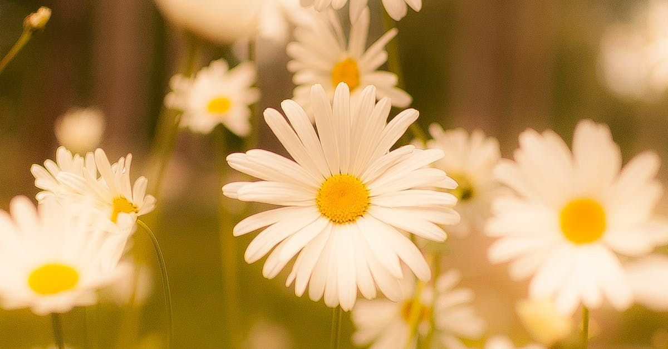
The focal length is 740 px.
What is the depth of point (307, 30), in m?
0.264
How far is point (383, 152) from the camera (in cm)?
19.5
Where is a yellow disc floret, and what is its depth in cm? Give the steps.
Location: (343, 198)
Edges: (315, 200), (368, 196)
Size in the image = sqrt((368 - 315)**2 + (200 - 196)**2) = 53 px
Physical size ~ 1.4 cm
Distance from the camera = focal length * physical size / size in the image = 740 * 1.4 / 53 = 19.5 cm
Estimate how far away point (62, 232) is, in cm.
20.5
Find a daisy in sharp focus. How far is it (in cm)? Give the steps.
Location: (343, 198)
Edges: (273, 109), (420, 278)
Size in the image = sqrt((420 - 273)**2 + (278 - 109)**2) = 224 px
Physical size ~ 5.8 cm
Distance from the camera = focal length * physical size / size in the image = 740 * 5.8 / 224 = 19.2 cm
